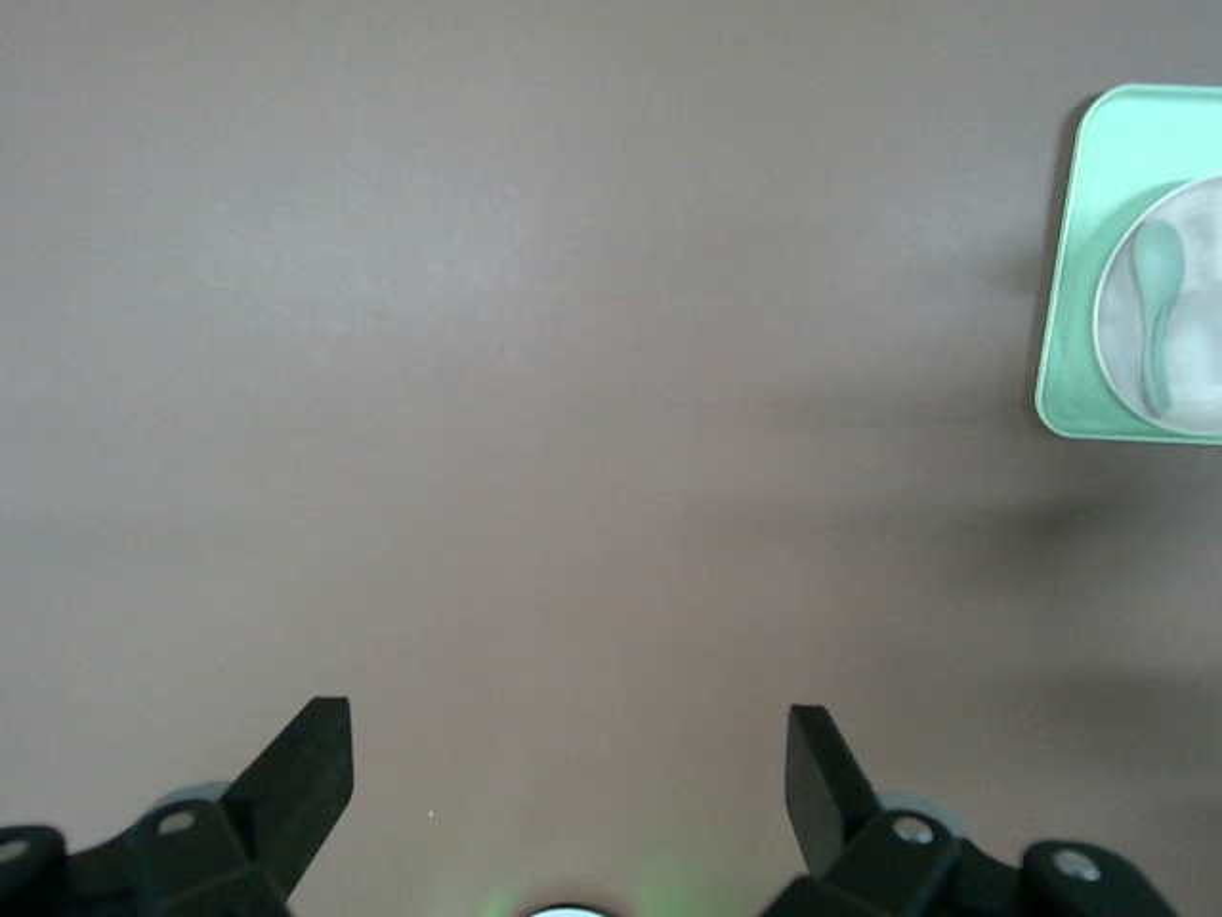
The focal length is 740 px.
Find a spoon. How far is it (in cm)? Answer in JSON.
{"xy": [1156, 243], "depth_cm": 56.8}
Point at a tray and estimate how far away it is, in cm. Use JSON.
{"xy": [1148, 142], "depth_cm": 56.3}
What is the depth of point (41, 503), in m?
0.64
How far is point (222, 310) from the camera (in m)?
0.60
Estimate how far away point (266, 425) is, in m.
0.62
